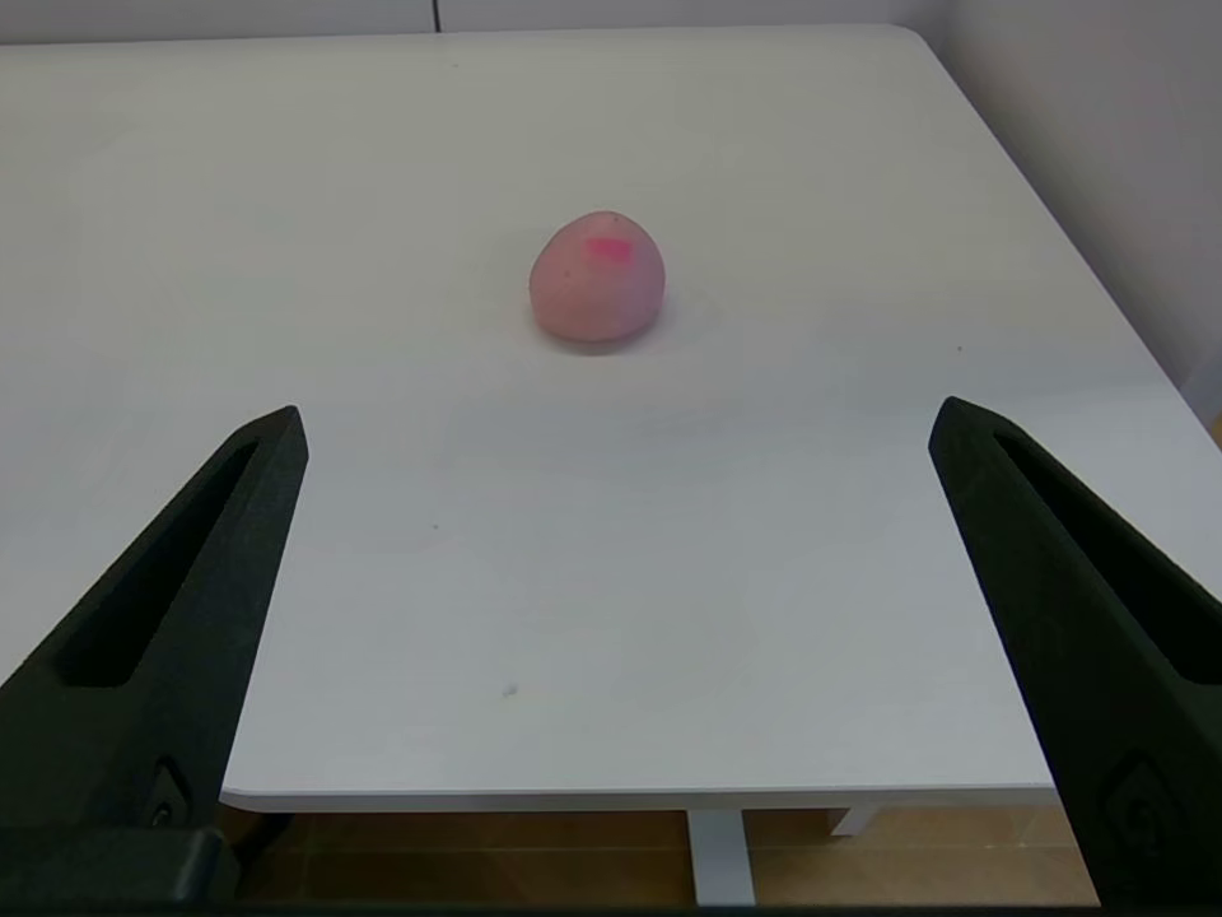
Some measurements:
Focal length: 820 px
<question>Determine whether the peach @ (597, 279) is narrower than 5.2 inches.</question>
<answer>yes</answer>
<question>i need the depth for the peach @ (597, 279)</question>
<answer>about 35.9 centimetres</answer>
